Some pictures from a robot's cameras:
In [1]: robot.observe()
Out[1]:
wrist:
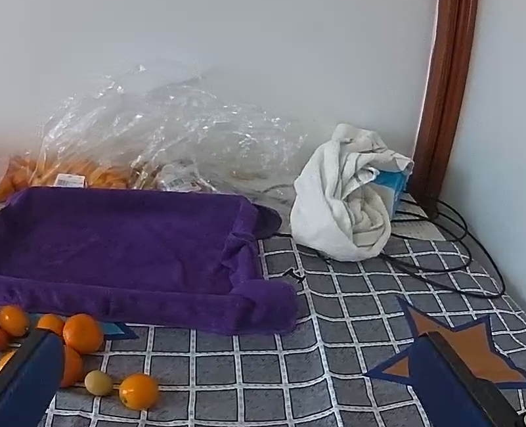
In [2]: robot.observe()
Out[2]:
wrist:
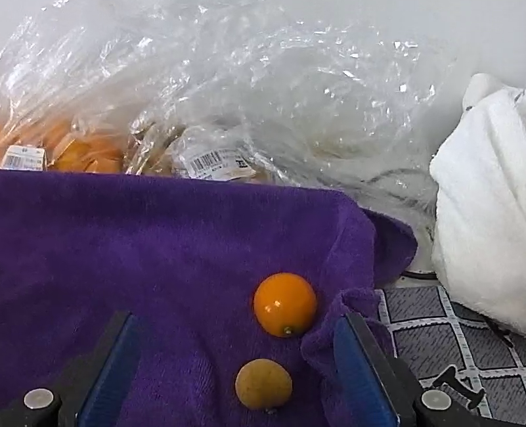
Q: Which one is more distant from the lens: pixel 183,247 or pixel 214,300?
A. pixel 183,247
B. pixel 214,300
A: A
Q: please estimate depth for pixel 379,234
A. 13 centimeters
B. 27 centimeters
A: B
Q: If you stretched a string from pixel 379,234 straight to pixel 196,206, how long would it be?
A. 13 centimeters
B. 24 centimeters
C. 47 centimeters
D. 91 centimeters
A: A
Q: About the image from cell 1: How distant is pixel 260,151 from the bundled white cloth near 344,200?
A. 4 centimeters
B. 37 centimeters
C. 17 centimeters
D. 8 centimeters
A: C
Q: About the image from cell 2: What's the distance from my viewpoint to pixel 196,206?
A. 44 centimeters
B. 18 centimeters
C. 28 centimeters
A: C
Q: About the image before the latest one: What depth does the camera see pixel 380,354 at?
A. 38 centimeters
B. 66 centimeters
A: A
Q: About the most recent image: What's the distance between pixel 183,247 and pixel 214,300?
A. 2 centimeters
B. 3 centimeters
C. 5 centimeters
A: C
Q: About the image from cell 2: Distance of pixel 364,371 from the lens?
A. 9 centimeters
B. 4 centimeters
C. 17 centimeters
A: A
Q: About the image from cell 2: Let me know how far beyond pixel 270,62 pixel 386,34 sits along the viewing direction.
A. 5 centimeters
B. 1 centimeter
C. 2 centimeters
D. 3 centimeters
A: A
